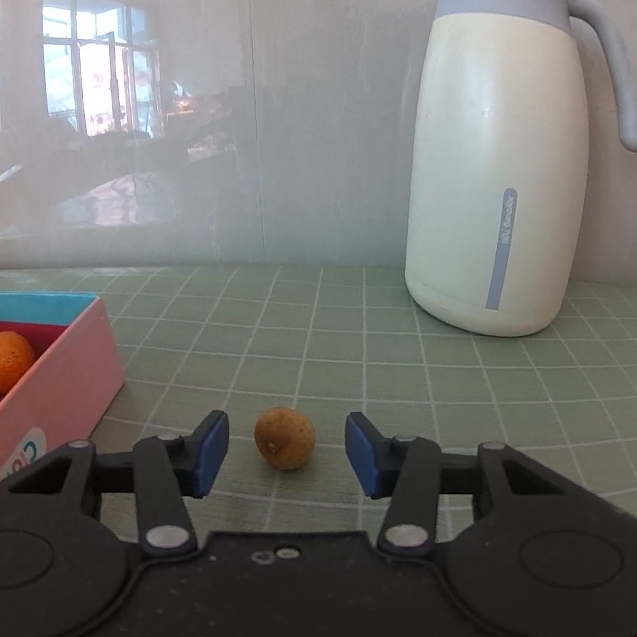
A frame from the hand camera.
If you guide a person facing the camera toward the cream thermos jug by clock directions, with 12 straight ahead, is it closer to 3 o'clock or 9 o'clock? 9 o'clock
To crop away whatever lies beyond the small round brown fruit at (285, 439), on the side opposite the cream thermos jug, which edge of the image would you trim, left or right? left
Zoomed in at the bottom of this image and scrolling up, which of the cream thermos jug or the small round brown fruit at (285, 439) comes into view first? the small round brown fruit
